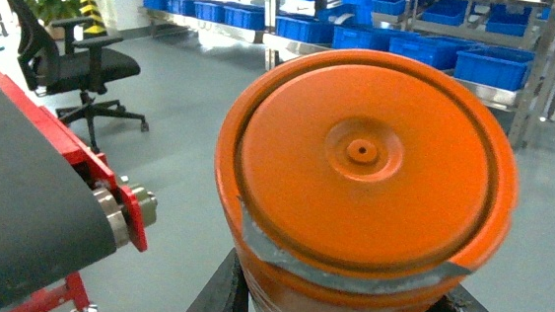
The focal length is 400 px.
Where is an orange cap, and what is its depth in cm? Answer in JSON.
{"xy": [364, 199], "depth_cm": 6.2}
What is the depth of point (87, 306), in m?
1.271
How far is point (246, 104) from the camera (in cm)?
6.8
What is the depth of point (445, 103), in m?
0.066
